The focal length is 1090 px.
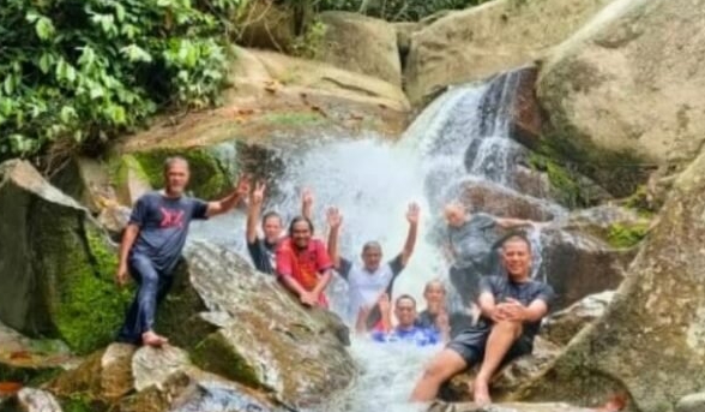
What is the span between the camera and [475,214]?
24.8 ft

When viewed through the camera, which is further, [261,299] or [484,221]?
[484,221]

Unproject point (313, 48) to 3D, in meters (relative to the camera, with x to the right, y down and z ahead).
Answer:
(-0.39, -1.57, 10.92)

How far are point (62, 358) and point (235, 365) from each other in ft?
3.51

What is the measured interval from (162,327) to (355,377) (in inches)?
38.8

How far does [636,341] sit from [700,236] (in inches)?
18.5

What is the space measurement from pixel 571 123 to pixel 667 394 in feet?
15.8

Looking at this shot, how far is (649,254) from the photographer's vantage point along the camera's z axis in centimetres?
422

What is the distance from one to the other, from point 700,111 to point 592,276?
246 centimetres

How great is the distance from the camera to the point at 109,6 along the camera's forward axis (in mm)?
8857

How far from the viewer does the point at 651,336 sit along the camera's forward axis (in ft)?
13.5

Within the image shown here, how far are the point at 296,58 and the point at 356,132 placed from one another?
5.66 feet

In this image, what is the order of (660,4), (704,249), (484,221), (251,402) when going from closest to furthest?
(704,249), (251,402), (484,221), (660,4)

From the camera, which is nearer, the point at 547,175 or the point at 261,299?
the point at 261,299

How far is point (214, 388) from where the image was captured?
4.84 meters

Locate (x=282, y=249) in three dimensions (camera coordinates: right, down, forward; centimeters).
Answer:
(-40, 25, 627)

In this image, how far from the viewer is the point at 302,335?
5544 millimetres

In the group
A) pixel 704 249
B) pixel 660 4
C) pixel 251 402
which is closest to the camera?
pixel 704 249

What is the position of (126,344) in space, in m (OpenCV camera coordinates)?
(-1.07, 0.65, 5.22)

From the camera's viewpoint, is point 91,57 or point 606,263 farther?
point 91,57

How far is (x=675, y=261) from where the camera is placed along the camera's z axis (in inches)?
163

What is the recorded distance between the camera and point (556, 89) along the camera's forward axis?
871 centimetres

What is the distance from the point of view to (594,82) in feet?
28.1
